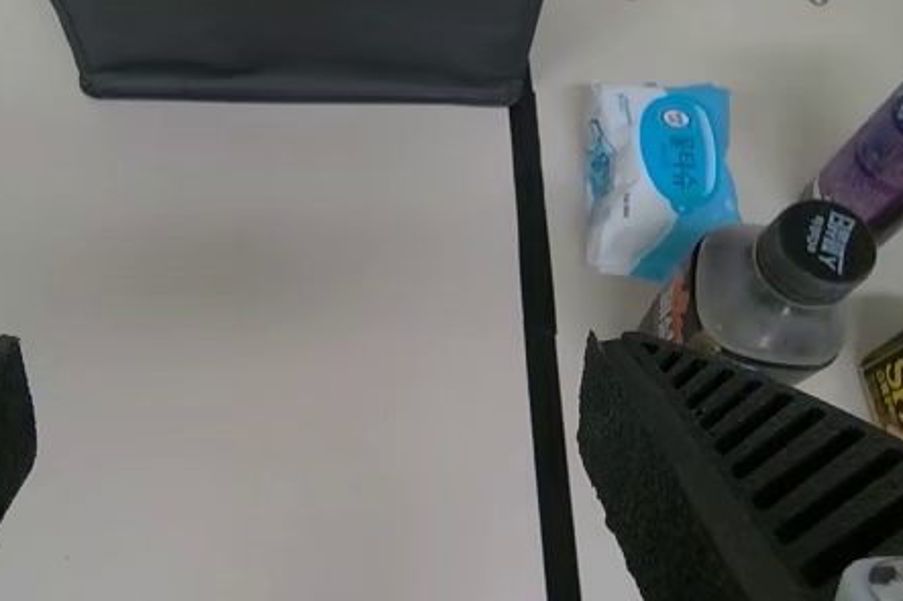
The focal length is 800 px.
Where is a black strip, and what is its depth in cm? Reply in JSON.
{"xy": [533, 216], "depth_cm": 51.0}
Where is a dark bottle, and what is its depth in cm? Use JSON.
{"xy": [755, 298], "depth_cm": 33.5}
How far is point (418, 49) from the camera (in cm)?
51.2
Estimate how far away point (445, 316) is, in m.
0.479
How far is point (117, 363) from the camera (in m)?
0.463
